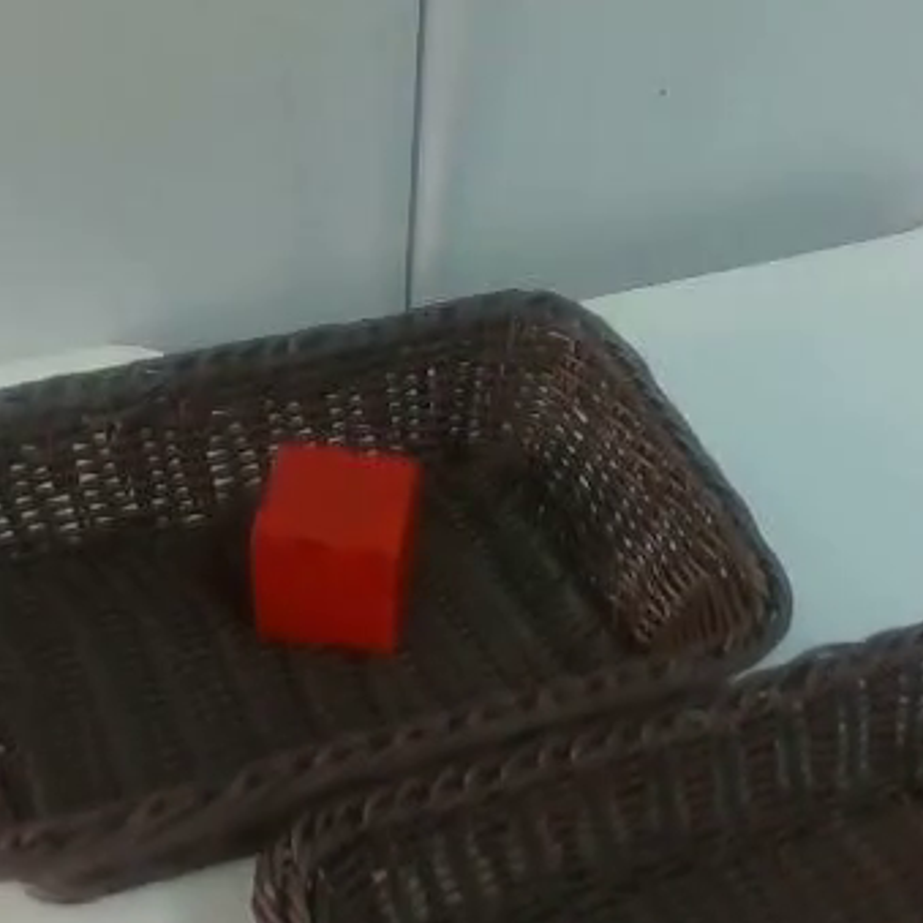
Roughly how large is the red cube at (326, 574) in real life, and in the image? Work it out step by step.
Actual size ≈ 6.5 cm
Edge pixels: (318, 643), (342, 451)
Size in the image = √((342 − 318)² + (643 − 451)²) = 193 px
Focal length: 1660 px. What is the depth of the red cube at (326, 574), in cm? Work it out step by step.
Distance = focal length × actual size / size in the image = 1660 × 6.5 / 193 = 55.9 cm
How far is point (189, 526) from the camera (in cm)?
60.5
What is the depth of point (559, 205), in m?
0.724
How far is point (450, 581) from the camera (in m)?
0.601
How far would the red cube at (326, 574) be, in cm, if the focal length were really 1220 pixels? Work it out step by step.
Distance = focal length × actual size / size in the image = 1220 × 6.5 / 193 = 41.1 cm
